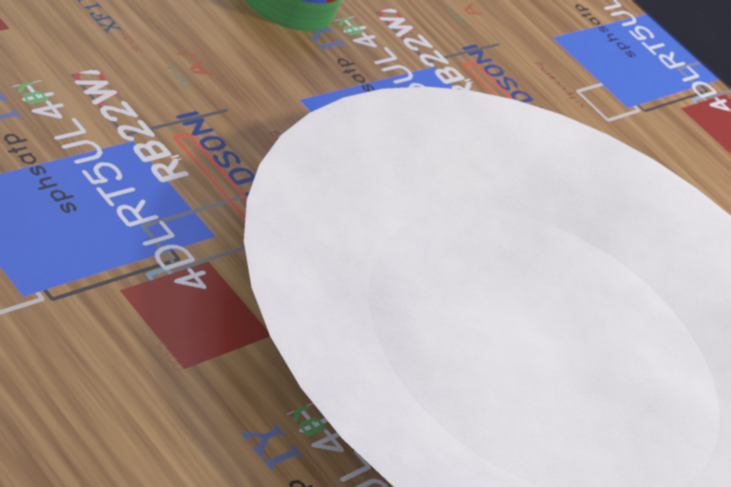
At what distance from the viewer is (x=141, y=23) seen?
2.093 feet

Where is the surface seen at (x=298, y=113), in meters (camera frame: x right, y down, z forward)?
(-0.026, -0.051, 0.635)

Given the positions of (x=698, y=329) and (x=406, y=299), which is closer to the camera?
(x=406, y=299)

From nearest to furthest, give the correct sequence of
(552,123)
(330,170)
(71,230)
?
1. (71,230)
2. (330,170)
3. (552,123)

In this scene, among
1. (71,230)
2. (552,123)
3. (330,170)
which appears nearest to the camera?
(71,230)

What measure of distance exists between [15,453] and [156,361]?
63 millimetres

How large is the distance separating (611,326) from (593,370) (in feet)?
0.095

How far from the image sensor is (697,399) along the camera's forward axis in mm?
595

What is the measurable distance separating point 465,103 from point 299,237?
122mm

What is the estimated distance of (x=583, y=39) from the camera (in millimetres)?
763

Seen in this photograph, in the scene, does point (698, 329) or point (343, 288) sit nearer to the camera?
point (343, 288)

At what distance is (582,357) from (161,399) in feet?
0.546

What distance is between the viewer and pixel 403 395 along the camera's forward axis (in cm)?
53.5

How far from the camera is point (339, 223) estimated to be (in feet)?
1.902

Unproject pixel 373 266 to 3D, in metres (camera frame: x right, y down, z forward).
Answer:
(0.003, 0.008, 0.579)

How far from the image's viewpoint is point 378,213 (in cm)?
59.7

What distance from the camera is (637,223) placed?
65.0cm

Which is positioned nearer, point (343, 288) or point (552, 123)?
point (343, 288)

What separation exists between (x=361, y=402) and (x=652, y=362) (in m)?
0.140

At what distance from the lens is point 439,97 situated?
2.110 ft

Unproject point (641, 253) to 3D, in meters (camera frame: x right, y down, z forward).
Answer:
(0.110, 0.004, 0.642)

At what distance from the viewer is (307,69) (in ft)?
2.161

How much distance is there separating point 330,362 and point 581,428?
98mm
